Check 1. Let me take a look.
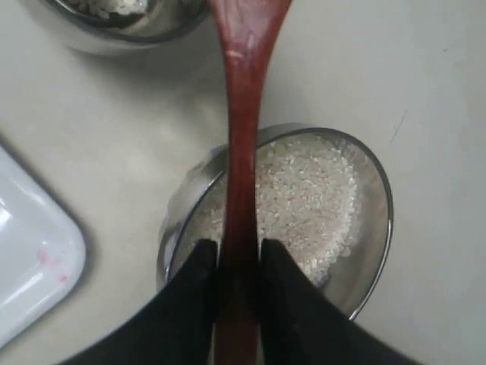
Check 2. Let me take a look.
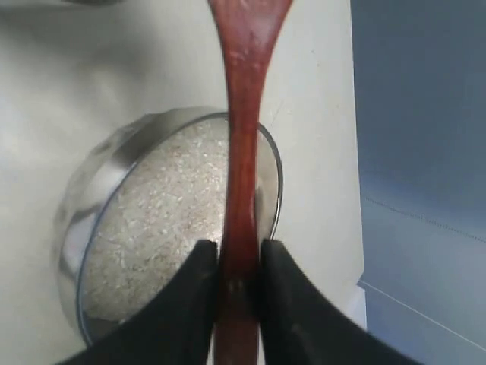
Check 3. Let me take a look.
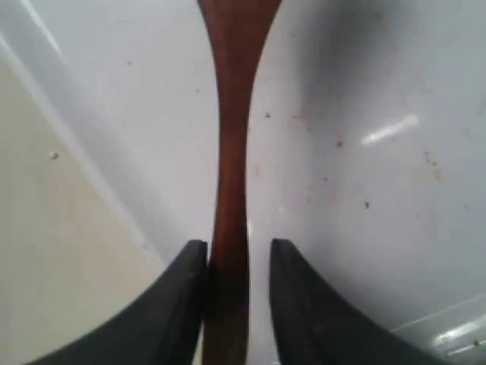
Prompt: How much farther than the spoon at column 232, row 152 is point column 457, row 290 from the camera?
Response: About 55 mm further away.

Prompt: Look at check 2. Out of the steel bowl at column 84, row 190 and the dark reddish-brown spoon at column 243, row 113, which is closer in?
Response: Pretty sure it's the dark reddish-brown spoon.

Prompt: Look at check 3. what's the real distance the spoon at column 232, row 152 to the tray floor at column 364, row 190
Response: My estimate is 79 mm.

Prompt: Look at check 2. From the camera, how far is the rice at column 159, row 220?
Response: Close to 202 mm.

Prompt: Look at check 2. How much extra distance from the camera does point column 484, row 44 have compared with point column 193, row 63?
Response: Point column 484, row 44 is farther by 305 mm.

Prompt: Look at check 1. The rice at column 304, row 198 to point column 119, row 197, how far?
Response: Looks like 105 mm.

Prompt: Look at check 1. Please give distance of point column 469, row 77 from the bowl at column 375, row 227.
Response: That's roughly 188 mm.

